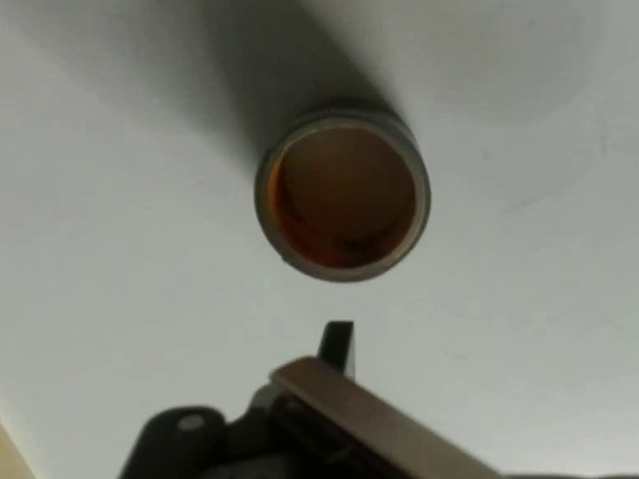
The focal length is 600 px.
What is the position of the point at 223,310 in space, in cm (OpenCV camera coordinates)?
(-3.0, 2.3, 20.0)

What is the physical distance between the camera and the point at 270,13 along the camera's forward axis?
16.9 centimetres

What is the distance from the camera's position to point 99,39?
0.176m

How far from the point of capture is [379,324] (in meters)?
0.196

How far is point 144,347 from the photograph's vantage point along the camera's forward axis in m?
0.207

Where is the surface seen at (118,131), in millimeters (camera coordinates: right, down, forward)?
(-57, -31, 184)

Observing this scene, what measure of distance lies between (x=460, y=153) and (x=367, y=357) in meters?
0.074

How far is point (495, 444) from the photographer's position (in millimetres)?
207

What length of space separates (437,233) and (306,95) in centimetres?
5.7

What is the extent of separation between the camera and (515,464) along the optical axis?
209 mm

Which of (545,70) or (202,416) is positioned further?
(545,70)

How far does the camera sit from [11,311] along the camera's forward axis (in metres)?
0.207

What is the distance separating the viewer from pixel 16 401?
0.218m

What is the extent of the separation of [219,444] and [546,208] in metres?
0.123

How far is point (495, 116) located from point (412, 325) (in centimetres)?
7.2

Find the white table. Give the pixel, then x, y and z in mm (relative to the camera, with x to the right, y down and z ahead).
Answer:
(574, 166), at (76, -22, 173)

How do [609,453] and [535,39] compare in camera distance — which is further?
[609,453]

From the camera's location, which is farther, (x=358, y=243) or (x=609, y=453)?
(x=609, y=453)
